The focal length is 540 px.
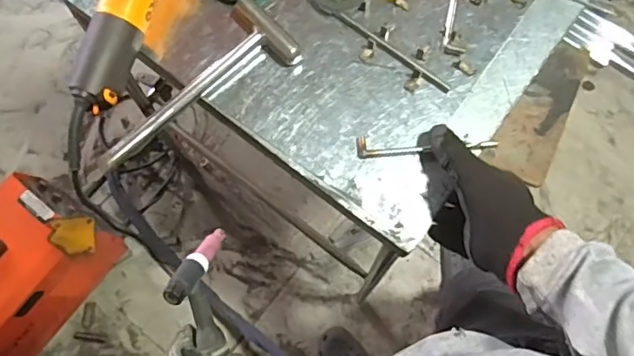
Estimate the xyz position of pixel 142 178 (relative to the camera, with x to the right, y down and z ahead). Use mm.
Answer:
(-494, 0, 1524)

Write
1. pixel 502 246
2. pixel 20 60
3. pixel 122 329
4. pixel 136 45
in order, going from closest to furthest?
pixel 502 246 → pixel 136 45 → pixel 122 329 → pixel 20 60

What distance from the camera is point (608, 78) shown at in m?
1.569

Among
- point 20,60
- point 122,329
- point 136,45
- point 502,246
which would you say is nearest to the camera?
point 502,246

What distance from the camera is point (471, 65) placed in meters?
0.602

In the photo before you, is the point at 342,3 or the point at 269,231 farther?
the point at 269,231

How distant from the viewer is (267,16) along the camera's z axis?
0.601m

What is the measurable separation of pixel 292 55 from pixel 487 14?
0.740 feet

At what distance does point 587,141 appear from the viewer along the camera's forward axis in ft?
5.006

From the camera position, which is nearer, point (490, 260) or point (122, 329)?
point (490, 260)

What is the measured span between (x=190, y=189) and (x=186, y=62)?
91.4cm

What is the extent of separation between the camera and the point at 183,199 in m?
1.486

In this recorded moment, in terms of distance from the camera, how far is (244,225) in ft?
4.918

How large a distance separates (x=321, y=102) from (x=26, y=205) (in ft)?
2.606

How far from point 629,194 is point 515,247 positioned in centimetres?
122.9

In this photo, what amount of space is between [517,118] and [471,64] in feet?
1.623

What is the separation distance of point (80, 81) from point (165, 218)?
0.949 meters

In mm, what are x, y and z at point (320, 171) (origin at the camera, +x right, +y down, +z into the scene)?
(3, -7, 578)

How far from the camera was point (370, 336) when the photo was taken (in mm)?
1398

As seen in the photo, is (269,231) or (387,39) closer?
(387,39)

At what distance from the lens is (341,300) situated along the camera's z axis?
142.0 cm

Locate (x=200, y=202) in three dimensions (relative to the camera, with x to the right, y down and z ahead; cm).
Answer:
(-32.1, 6.7, 149.2)

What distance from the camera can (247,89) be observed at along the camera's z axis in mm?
602
